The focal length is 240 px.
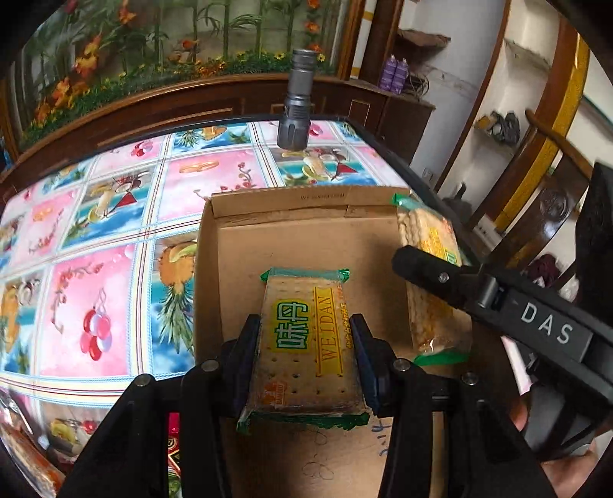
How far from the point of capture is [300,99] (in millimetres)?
266

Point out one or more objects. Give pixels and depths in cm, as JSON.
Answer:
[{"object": "table", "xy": [115, 215], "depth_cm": 20.4}, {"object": "cracker packet", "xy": [307, 341], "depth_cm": 10.9}, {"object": "grey flashlight", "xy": [295, 104], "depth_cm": 27.0}, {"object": "open cardboard box", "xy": [245, 238], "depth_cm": 20.5}]

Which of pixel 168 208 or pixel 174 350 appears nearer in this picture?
pixel 174 350

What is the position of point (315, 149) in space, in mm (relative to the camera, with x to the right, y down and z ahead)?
(15, -166, 334)

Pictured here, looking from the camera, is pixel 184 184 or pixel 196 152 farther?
pixel 196 152

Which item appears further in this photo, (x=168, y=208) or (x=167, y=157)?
(x=167, y=157)

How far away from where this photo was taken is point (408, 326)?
172 mm

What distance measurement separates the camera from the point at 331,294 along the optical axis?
0.135m

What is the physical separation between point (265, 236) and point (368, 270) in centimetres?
9.6

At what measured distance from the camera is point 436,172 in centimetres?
130.2

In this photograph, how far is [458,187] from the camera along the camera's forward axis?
1.097 meters

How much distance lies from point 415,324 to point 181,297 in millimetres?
164

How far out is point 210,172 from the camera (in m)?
0.266

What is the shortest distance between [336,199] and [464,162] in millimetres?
1185

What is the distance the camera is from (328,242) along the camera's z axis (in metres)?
0.215

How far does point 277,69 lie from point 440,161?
3.651 ft

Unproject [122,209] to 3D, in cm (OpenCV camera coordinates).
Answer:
(-21.5, -5.6, 21.1)

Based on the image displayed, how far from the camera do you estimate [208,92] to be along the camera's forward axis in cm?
77.6
